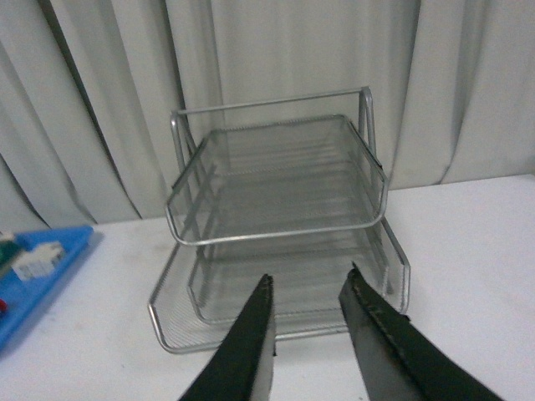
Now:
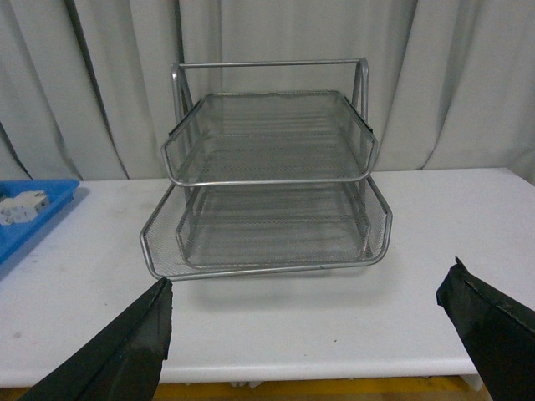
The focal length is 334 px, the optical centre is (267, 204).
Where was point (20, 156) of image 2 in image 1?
[35, 207]
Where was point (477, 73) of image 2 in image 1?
[490, 83]
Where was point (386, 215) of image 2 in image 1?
[403, 266]
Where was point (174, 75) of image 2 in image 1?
[173, 123]
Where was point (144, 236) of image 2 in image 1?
[152, 304]
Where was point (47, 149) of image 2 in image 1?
[59, 198]
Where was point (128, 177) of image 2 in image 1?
[140, 217]
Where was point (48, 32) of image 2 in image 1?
[50, 90]
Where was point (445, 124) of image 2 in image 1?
[461, 137]
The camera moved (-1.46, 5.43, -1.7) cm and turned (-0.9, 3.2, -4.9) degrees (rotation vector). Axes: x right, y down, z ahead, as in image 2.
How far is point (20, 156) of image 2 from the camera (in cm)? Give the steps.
Match in image 1: (35, 207)
Lens distortion: small
Without the rotation = (35, 207) rotated by (0.9, -3.2, 4.9) degrees = (7, 180)
Disparity in y = 180 − 156 = 24 px
Pixels from centre = 180 − 204 = -24 px
Depth = (focal length × move down − pixels from centre × move ahead) / disparity = (334 × 5.43 − (-24) × (-1.7)) / 24 = (1813.62 − 40.8) / 24 = 1772.82 / 24 = 73.9 cm
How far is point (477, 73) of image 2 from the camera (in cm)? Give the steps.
Match in image 1: (490, 83)
Lens distortion: small
Without the rotation = (490, 83) rotated by (0.9, -3.2, 4.9) degrees = (474, 100)
Disparity in y = 100 − 73 = 27 px
Pixels from centre = 100 − 204 = -104 px
Depth = (focal length × move down − pixels from centre × move ahead) / disparity = (334 × 5.43 − (-104) × (-1.7)) / 27 = (1813.62 − 176.8) / 27 = 1636.82 / 27 = 60.6 cm
